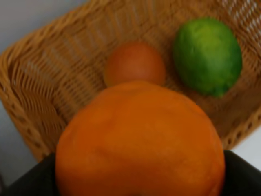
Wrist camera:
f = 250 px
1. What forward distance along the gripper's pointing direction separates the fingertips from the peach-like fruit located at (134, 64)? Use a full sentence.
Along the gripper's pointing direction, the peach-like fruit located at (134, 64) lies ahead of the fingertips by 12.6 cm.
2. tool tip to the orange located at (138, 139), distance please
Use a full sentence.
From the fingertips, the distance to the orange located at (138, 139) comes to 4.0 cm.
